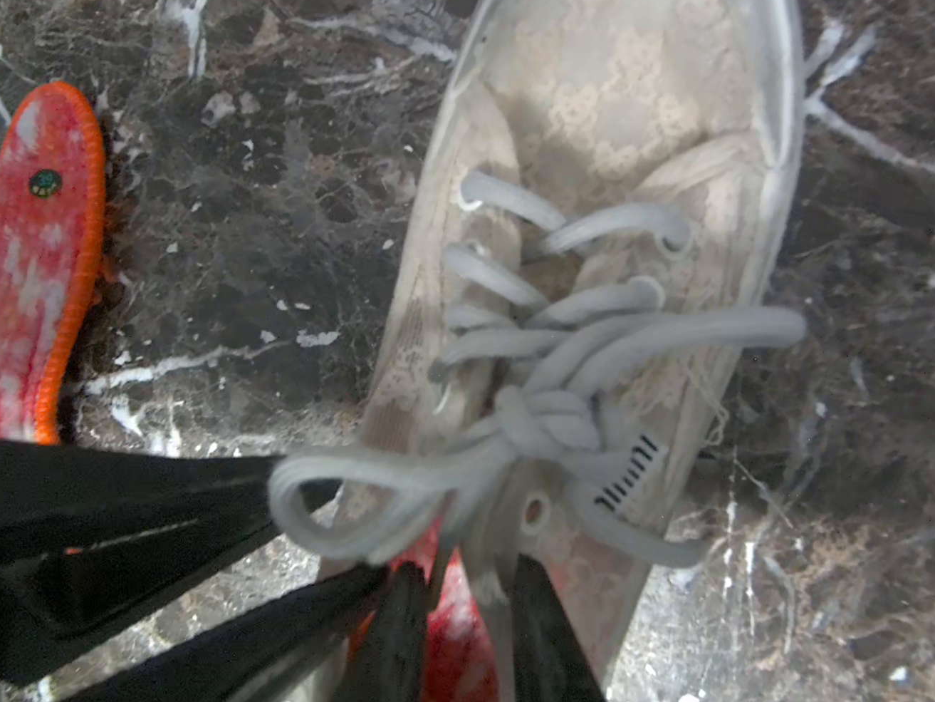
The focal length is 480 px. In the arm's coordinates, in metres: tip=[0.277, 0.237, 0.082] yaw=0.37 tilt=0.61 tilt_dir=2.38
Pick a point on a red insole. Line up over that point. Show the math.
Red insole: pixel (458, 635)
Spot straight below the gripper: (471, 569)
Gap right in the image: about -0.004 m
Gap up in the image: about -0.015 m
Image right, in the arm's axes = (cos(yaw), sin(yaw)) = (cos(0.37), sin(0.37)) = (0.932, 0.362)
Image up, in the arm's axes = (-sin(yaw), cos(yaw)) = (-0.362, 0.932)
Move = gap right * image right + gap up * image up = -0.004 * (0.932, 0.362) + (-0.015) * (-0.362, 0.932) = (0.002, -0.015) m
Goal = tip + move = (0.277, 0.237) + (0.002, -0.015) = (0.279, 0.222) m
Length of the move = sqrt(0.002^2 + (-0.015)^2) = 0.015 m
Already lined up (within 0.02 m)? 0.015 < 0.02, so yes
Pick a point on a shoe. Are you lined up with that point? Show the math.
Shoe: pixel (615, 107)
Spot straight below the gripper: (471, 569)
Gap right in the image: about 0.031 m
Gap up in the image: about 0.100 m
Image right, in the arm's axes = (cos(yaw), sin(yaw)) = (cos(0.37), sin(0.37)) = (0.932, 0.362)
Image up, in the arm's axes = (-sin(yaw), cos(yaw)) = (-0.362, 0.932)
Move = gap right * image right + gap up * image up = 0.031 * (0.932, 0.362) + 0.100 * (-0.362, 0.932) = (-0.007, 0.104) m
Goal = tip + move = (0.277, 0.237) + (-0.007, 0.104) = (0.270, 0.341) m
Length of the move = sqrt((-0.007)^2 + 0.104^2) = 0.104 m
Lined up (within 0.02 m)? 0.104 >= 0.02, so no
